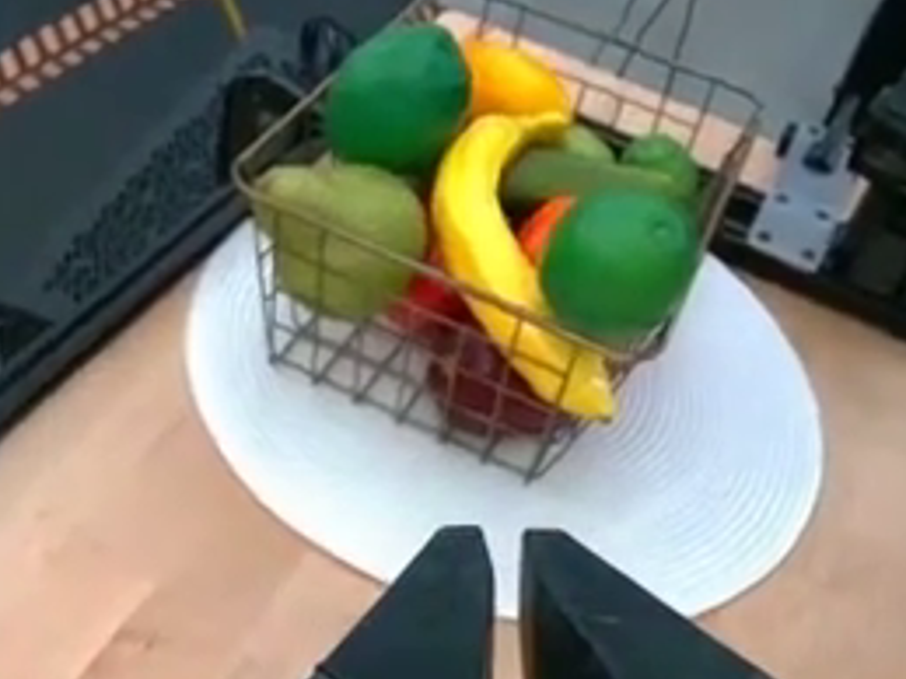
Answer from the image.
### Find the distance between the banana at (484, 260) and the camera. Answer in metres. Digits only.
0.556

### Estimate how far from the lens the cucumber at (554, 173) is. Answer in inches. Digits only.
24.7

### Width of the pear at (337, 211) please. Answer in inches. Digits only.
3.2

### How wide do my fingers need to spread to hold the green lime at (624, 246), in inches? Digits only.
2.4

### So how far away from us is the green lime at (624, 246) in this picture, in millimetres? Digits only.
482

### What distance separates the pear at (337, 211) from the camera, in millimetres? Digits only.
547

